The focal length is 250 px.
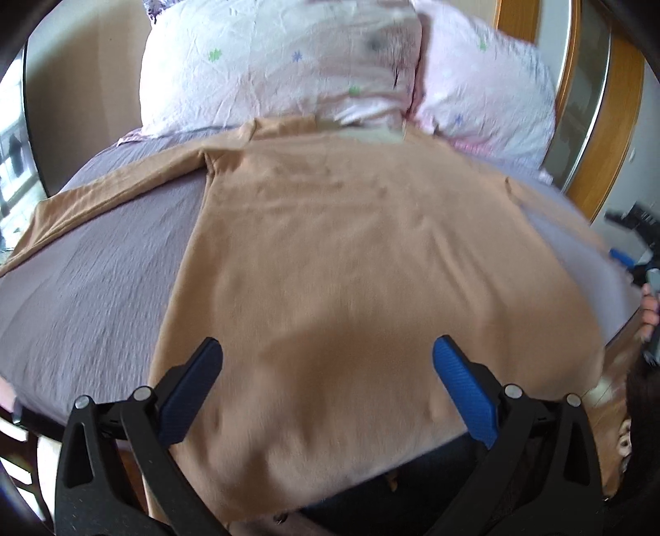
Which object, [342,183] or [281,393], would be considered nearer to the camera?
[281,393]

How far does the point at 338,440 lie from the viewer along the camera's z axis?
0.10 metres

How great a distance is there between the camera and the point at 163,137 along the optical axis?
33.3 cm

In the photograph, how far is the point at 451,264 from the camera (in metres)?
0.19

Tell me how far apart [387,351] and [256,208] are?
153 mm

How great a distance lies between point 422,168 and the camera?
12.43 inches

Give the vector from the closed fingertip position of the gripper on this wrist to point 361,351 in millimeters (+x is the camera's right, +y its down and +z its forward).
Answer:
(17, 10, 0)

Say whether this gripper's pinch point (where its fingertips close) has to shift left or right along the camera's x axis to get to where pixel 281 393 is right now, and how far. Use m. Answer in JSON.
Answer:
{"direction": "left", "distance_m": 0.023}

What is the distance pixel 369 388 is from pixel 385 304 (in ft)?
0.18

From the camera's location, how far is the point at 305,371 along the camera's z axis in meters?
0.12

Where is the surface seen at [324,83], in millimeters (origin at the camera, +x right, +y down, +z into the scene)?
(-10, -302, 333)

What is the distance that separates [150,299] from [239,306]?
6.6 cm

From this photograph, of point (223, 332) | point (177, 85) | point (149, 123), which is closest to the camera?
point (223, 332)

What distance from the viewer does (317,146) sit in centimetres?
31.3

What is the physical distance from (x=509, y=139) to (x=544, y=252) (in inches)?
15.07

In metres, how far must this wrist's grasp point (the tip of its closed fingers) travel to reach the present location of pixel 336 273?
0.05

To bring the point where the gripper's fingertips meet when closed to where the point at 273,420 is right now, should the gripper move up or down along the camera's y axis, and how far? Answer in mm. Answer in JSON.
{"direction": "down", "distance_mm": 36}

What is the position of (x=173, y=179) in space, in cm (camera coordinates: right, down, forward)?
(-18.0, -10.2, 23.6)

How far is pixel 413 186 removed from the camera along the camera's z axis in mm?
269

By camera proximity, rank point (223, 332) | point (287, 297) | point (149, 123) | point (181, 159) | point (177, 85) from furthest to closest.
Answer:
point (149, 123) → point (177, 85) → point (181, 159) → point (287, 297) → point (223, 332)

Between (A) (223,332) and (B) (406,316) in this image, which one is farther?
(B) (406,316)

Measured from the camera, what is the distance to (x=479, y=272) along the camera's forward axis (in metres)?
0.18

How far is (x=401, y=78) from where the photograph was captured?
36.4 centimetres

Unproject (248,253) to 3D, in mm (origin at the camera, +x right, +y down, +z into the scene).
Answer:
(-57, -10, 169)

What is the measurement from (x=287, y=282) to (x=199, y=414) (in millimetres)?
95

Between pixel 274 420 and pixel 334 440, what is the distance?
0.096 ft

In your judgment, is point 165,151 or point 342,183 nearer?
point 342,183
